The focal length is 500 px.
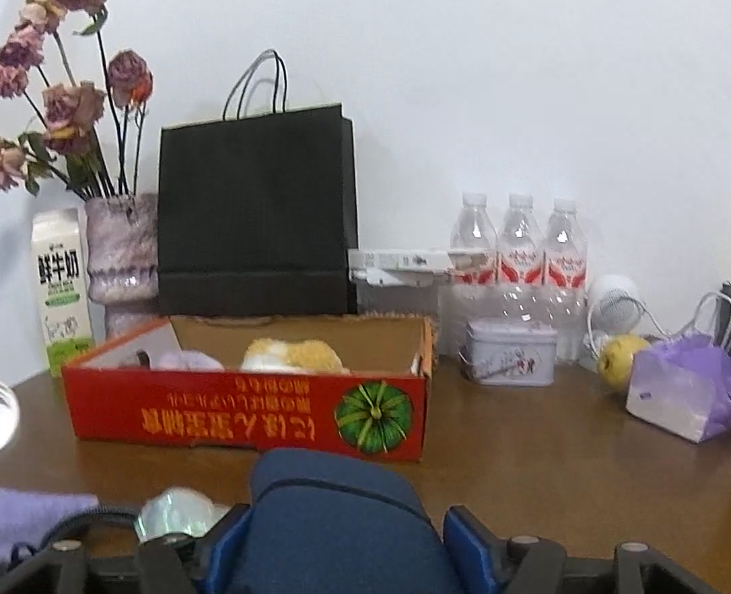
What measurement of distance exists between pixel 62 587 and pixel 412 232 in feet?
2.140

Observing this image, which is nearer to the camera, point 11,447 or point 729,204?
point 11,447

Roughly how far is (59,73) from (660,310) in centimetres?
105.8

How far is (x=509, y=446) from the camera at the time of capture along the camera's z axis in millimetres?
395

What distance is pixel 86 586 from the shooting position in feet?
0.208

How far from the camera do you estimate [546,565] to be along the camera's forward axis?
7.6 centimetres

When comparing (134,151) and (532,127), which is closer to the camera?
(532,127)

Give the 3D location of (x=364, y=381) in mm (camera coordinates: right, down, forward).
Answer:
(-1, 61, 359)

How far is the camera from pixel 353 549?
10.3 cm

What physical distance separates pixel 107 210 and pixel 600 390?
25.88 inches

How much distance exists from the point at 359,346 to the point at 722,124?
0.655 m

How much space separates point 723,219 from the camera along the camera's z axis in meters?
0.618

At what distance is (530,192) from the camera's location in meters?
0.657

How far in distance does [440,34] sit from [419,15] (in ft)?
0.144

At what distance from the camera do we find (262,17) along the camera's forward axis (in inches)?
26.18

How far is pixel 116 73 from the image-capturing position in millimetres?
506

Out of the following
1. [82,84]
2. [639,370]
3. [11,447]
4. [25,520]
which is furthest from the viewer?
[82,84]

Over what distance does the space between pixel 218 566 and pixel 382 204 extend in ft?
2.061

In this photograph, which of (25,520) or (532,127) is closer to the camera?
(25,520)

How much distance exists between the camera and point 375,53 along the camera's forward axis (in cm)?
65.6

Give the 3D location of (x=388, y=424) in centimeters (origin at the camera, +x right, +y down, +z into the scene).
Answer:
(1.7, 9.5, 36.3)

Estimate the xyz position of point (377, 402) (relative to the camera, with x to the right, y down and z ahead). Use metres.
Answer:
(0.009, 0.077, 0.361)

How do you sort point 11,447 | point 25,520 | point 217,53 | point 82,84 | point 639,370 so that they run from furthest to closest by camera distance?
point 217,53, point 82,84, point 639,370, point 11,447, point 25,520
